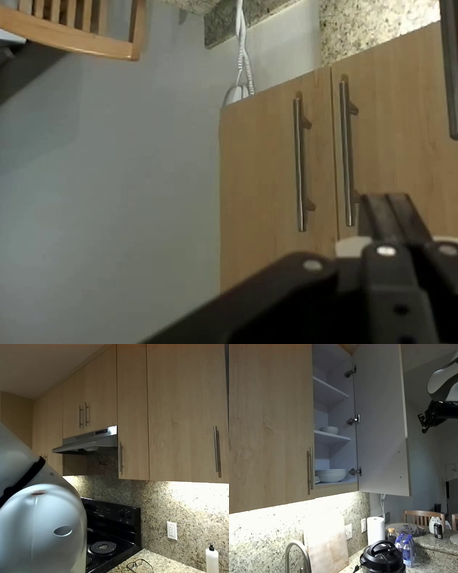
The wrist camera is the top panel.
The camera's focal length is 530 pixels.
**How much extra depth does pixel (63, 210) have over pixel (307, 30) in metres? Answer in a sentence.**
Pixel (63, 210) sits deeper in the scene than pixel (307, 30), by 1.14 metres.

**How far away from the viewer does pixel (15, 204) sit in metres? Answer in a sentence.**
Seen from the camera, pixel (15, 204) lies at a depth of 2.88 metres.

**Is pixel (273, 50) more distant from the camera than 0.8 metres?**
yes

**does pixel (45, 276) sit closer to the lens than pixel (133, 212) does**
no

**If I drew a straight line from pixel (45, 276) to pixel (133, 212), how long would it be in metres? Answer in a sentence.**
The 3D distance between pixel (45, 276) and pixel (133, 212) comes to 0.77 metres.

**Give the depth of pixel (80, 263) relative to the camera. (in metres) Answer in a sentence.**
The distance from the camera to pixel (80, 263) is 2.21 metres.

